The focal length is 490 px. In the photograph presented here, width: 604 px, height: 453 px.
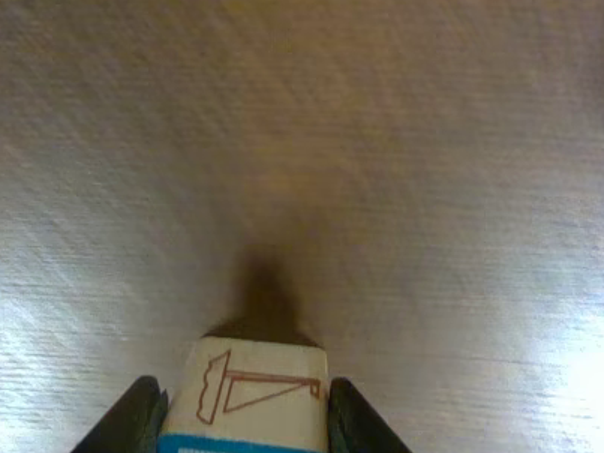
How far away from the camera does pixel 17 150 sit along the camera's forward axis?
3.87 inches

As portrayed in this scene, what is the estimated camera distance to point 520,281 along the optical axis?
0.104 m

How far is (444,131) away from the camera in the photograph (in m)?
0.095

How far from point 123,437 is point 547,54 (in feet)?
0.306

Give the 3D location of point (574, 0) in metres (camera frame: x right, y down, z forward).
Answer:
(0.045, -0.038, 0.087)

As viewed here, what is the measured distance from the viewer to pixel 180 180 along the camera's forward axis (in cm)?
9.9

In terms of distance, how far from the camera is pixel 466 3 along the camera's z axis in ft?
0.287

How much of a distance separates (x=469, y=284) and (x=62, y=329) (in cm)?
9.3

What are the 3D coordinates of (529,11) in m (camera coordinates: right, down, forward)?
(0.038, -0.037, 0.088)

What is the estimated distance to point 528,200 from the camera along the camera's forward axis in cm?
9.8

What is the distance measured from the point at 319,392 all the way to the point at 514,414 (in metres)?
0.049

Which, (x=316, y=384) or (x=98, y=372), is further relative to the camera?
(x=98, y=372)

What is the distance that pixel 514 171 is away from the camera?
0.317ft

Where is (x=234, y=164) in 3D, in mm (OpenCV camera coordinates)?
(-14, -13, 98)

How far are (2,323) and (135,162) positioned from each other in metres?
0.056

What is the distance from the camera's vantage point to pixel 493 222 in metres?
0.100

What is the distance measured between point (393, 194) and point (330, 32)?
0.108 ft

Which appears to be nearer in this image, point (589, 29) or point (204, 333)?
point (589, 29)

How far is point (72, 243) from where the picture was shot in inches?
4.12

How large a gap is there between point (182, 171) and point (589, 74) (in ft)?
0.251
